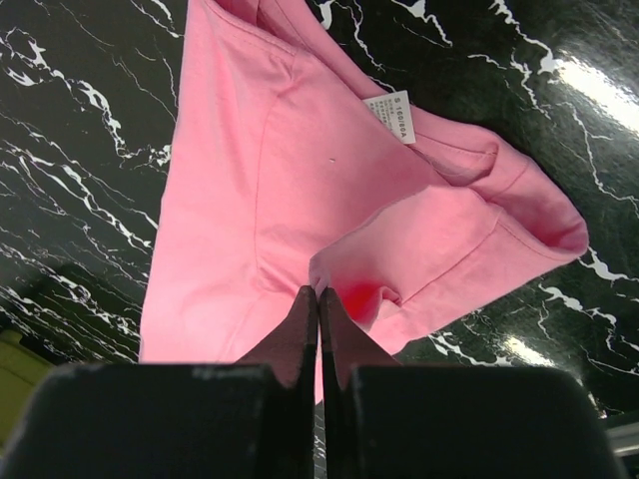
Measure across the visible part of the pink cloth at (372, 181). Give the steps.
Physical span: about 27.9 cm
Edge pixels: (168, 181), (549, 181)
Span in the image = 549 - 168 = 381 px
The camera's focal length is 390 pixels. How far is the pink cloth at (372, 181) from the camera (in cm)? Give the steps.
Distance = focal length * physical span / span in the image = 390 * 27.9 / 381 = 28.6 cm
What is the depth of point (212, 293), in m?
0.41
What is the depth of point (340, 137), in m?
0.24
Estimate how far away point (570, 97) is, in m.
0.20
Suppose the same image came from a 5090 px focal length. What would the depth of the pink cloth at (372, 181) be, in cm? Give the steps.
Distance = focal length * physical span / span in the image = 5090 * 27.9 / 381 = 372.7 cm
